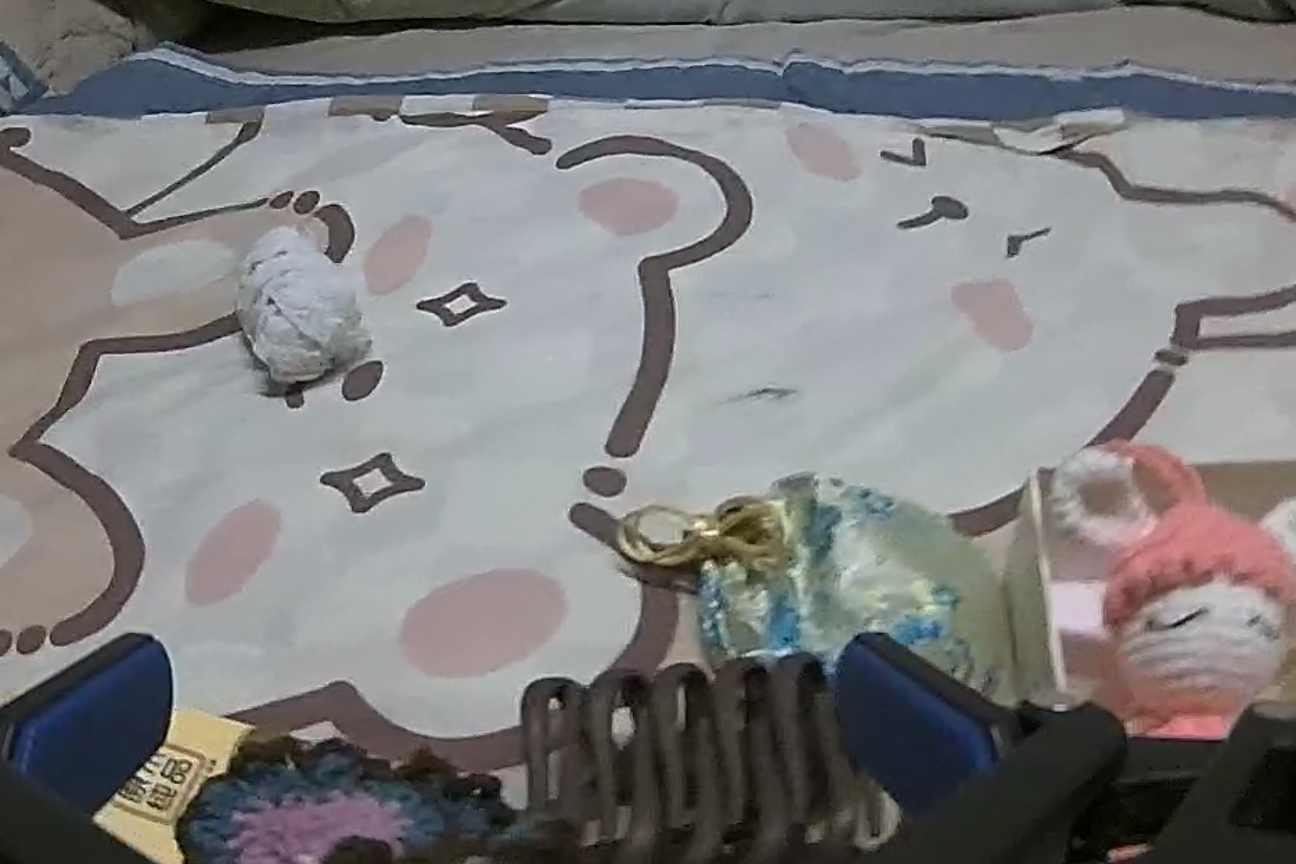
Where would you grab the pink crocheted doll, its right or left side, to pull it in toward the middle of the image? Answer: left
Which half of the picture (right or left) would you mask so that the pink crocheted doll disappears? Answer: right
